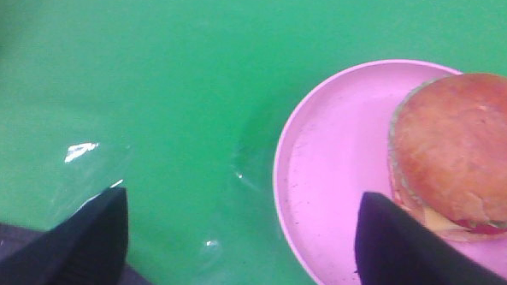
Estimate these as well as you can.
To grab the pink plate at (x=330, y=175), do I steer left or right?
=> right
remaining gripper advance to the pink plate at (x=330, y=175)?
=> 195 mm
